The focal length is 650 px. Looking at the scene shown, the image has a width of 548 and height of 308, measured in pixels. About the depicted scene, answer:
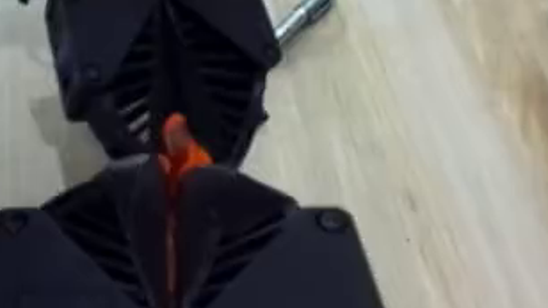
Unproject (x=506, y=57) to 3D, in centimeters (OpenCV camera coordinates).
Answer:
(15.6, -6.7, 47.5)

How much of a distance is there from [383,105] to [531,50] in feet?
0.440

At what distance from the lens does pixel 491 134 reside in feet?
1.416

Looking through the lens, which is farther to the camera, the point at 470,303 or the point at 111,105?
the point at 470,303

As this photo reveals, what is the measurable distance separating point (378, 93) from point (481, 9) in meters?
0.129

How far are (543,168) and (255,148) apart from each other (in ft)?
0.585

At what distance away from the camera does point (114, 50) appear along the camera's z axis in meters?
0.238

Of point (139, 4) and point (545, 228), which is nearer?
point (139, 4)

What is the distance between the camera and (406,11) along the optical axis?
47.6cm

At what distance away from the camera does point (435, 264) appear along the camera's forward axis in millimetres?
367

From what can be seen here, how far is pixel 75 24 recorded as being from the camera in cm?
23.6

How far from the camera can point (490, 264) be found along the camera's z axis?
376 mm

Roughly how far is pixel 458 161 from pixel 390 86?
0.204 feet

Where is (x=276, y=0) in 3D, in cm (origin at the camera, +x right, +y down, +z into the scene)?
(0.1, -10.6, 44.9)

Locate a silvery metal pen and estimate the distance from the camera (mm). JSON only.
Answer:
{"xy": [301, 8], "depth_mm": 433}

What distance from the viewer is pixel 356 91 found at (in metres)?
0.422

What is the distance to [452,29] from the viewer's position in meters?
0.479

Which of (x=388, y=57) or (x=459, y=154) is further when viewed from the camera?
(x=388, y=57)
